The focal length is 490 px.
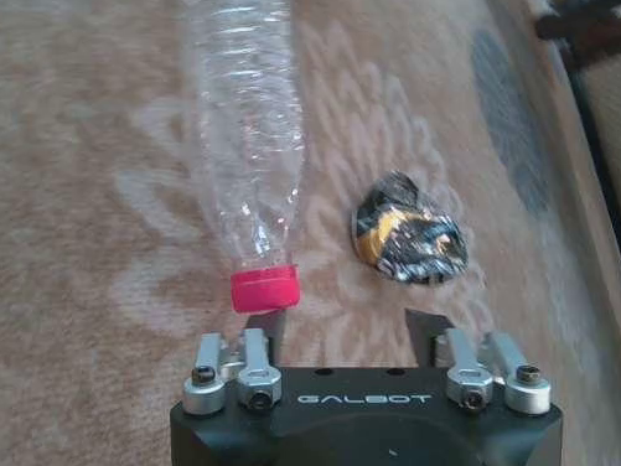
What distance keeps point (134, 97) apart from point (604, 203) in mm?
1882

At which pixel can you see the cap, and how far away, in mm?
[264,286], 215 mm

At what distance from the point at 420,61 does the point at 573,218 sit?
2.452ft

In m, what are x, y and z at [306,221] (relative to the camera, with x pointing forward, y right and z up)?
(0.317, -0.002, 0.008)

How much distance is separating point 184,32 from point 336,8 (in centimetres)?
20.7

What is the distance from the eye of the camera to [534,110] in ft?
3.520

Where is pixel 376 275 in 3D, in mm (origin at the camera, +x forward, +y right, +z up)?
(366, 50, -32)

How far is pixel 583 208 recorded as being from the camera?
1276 mm

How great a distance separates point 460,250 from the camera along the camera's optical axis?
37.4 centimetres

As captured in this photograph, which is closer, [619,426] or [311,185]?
[311,185]

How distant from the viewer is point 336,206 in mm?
348

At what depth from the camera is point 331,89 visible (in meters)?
0.384

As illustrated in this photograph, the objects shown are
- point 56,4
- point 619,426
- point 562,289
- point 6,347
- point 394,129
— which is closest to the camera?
point 6,347

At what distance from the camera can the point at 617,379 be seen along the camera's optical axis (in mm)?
1040

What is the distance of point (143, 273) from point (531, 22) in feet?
5.057

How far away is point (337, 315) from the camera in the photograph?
12.51 inches

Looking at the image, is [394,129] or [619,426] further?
[619,426]

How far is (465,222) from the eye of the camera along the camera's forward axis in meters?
0.546
